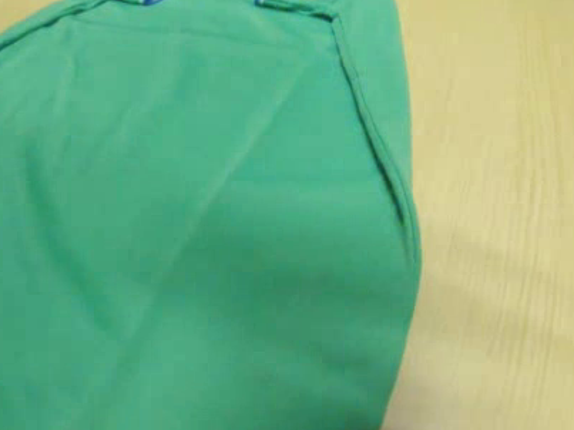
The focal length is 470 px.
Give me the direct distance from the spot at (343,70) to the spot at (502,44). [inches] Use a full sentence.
The spot at (343,70) and the spot at (502,44) sit about 5.8 inches from each other.
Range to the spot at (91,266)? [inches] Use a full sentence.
The spot at (91,266) lies at roughly 6.8 inches from the camera.
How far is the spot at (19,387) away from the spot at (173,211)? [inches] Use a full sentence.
As the crow flies, the spot at (19,387) to the spot at (173,211) is 4.0 inches.
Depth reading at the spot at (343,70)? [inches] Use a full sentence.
The photo places the spot at (343,70) at a depth of 10.2 inches.
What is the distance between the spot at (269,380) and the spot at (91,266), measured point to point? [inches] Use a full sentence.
Measured in 3D, the distance from the spot at (269,380) to the spot at (91,266) is 3.5 inches.
